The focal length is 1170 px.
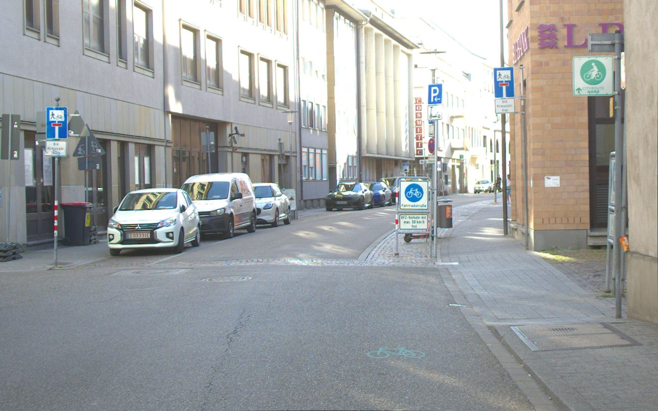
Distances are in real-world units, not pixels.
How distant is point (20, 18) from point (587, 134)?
40.8 ft

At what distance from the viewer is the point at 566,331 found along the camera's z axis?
1137 cm

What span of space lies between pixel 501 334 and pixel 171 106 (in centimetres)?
2826

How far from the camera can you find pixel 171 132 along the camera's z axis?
126 ft

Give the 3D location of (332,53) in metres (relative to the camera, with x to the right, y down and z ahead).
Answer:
(0.32, -8.04, 64.21)

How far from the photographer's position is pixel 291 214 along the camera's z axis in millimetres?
39573

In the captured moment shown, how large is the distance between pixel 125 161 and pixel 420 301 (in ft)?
65.5

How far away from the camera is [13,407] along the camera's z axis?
8.26 metres

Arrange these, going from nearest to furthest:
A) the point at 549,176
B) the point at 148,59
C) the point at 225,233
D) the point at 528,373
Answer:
the point at 528,373, the point at 549,176, the point at 225,233, the point at 148,59

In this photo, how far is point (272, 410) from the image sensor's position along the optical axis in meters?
7.88

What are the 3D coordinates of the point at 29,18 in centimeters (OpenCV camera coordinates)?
(-663, -407, 2625)

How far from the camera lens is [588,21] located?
23.5 meters

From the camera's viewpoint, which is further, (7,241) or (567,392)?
(7,241)

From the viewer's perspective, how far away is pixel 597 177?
2351 centimetres

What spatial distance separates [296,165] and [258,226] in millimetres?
22432

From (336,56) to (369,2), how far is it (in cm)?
1349

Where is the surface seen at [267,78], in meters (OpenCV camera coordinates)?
(-2.59, -5.37, 51.60)

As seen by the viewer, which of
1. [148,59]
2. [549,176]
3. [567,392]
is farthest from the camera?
[148,59]

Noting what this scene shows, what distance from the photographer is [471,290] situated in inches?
652

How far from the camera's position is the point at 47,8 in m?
27.5

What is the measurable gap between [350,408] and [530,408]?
1228mm

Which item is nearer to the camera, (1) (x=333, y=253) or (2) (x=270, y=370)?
(2) (x=270, y=370)
